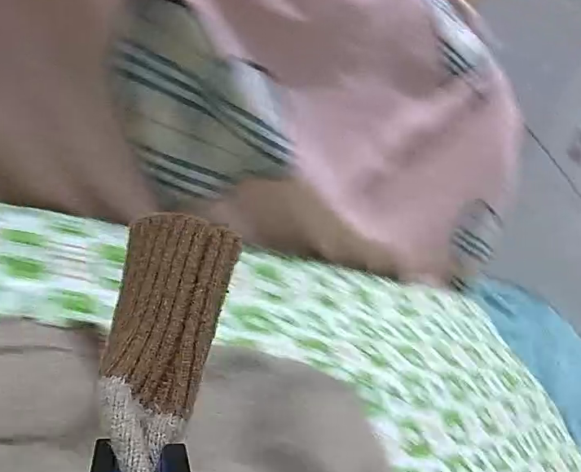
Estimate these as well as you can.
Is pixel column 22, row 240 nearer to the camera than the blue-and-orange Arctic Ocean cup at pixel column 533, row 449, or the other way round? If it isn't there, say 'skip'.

skip

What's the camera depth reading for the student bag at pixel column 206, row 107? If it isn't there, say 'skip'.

skip

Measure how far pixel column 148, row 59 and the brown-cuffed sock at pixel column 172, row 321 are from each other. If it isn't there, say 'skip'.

30.8 cm

